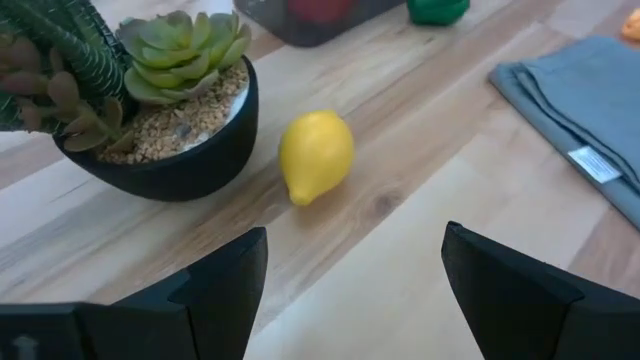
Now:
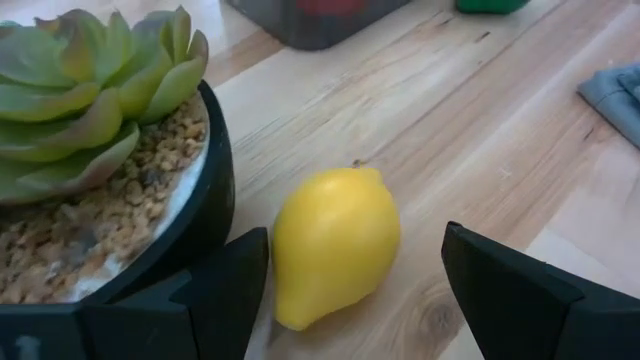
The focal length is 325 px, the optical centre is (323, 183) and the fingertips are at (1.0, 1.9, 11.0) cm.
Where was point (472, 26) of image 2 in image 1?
[422, 33]
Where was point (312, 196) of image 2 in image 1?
[305, 124]
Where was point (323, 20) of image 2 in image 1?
[315, 25]
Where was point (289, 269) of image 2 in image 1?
[292, 159]
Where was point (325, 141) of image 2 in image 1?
[314, 105]
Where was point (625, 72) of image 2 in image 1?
[516, 65]
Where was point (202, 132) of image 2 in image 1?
[246, 77]
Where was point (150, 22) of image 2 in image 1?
[217, 18]
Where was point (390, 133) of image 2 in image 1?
[359, 101]
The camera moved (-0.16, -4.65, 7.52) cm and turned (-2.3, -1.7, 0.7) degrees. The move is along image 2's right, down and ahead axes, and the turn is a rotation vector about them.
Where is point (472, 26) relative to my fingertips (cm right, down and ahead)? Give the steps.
Match in image 1: (422, 33)
Lens distortion: small
Corrected for the turn = (422, 33) rotated by (2.3, 1.7, -0.7) degrees = (433, 14)
Disparity in x = 433 - 472 = -39 px
Pixels from centre = 433 - 323 = 110 px
Depth = (focal length × move right - pixels from centre × move ahead) / disparity = (325 × (-0.16) - 110 × 7.52) / (-39) = (-52 - 827.2) / (-39) = -879.2 / (-39) = 22.5 cm
Right of the camera ≈ 10.4 cm
Down from the camera ≈ -11.0 cm
From the fingertips = (right, down, depth) - fingertips = (10.4, -11.0, 22.5) - (1.0, 1.9, 11.0) = (9.4, -12.9, 11.5) cm
Is that point where the fingertips would close? no
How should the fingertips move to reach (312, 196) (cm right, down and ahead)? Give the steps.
Match in image 1: (305, 124)
Lens distortion: small
Corrected for the turn = (305, 124) rotated by (2.3, 1.7, -0.7) degrees = (314, 111)
Disparity in y = 111 - 196 = -85 px
Pixels from centre = 111 - 183 = -72 px
Depth = (focal length × move down - pixels from centre × move ahead) / disparity = (325 × (-4.65) - (-72) × 7.52) / (-85) = (-1511.25 - (-541.44)) / (-85) = -969.81 / (-85) = 11.4 cm
Right of the camera = (x - centre x) × depth / focal length = (312 - 323) × 11.4 / 325 = -0.4 cm
Down from the camera = (y - centre y) × depth / focal length = (196 - 183) × 11.4 / 325 = 0.5 cm
From the fingertips = (right, down, depth) - fingertips = (-0.4, 0.5, 11.4) - (1.0, 1.9, 11.0) = (-1.4, -1.4, 0.4) cm
Is that point where the fingertips would close? maybe
